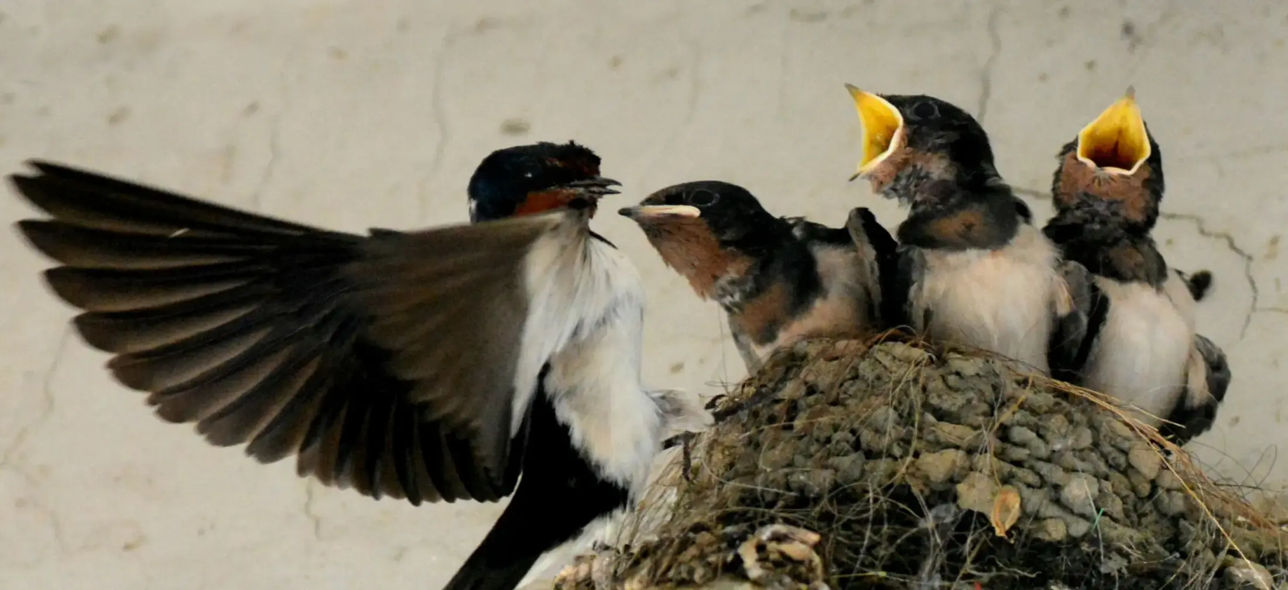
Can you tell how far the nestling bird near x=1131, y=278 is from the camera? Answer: about 33.8 cm
